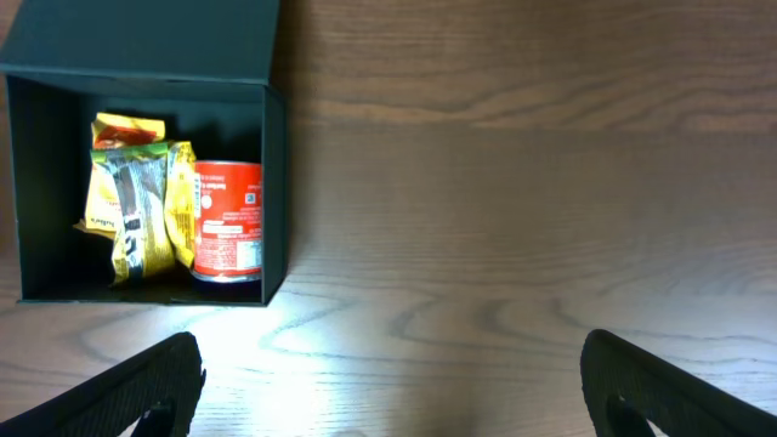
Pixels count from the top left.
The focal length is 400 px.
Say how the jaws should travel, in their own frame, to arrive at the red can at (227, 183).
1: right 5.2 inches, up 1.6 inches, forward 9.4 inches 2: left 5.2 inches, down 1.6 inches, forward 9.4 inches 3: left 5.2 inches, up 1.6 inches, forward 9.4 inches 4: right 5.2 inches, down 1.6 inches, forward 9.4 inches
2

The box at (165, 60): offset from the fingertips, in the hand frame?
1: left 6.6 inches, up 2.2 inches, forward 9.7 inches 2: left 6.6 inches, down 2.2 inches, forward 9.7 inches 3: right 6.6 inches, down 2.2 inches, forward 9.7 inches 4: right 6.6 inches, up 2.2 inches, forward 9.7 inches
1

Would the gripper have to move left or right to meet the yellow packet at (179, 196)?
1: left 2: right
1

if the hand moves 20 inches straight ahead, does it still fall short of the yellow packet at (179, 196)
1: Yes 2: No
2

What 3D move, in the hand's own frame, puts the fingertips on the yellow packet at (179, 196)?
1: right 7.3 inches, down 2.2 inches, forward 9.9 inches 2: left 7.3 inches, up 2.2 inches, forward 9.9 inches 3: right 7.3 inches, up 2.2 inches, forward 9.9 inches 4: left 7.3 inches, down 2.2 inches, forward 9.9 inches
4

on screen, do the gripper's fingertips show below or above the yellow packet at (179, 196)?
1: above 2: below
2

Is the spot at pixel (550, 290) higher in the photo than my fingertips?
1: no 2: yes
2

